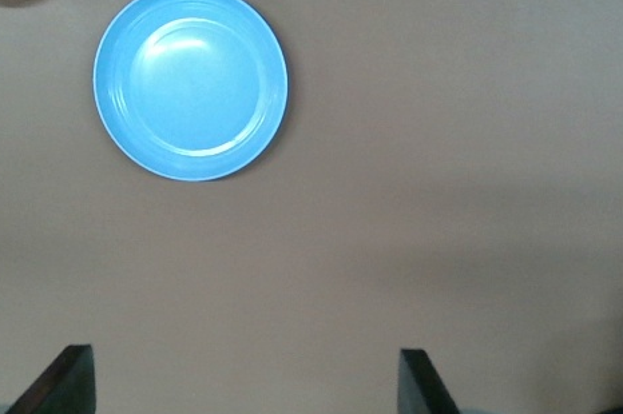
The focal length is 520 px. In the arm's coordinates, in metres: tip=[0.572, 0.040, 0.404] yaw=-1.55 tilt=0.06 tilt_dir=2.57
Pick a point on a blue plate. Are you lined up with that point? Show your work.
Blue plate: at (191, 76)
Going straight down, the gripper lands at: (283, 167)
Error right in the image ≈ -0.094 m
Error up in the image ≈ 0.099 m
Image right, in the arm's axes = (cos(yaw), sin(yaw)) = (cos(-1.55), sin(-1.55)) = (0.021, -1.000)
Image up, in the arm's axes = (-sin(yaw), cos(yaw)) = (1.000, 0.021)
Move = error right × image right + error up × image up = -0.094 × (0.021, -1.000) + 0.099 × (1.000, 0.021) = (0.097, 0.096) m
Target = tip + move = (0.572, 0.040) + (0.097, 0.096) = (0.669, 0.136) m
Length of the move = √(0.097² + 0.096²) = 0.136 m
Lined up (within 0.02 m)? 0.136 ≥ 0.02, so no
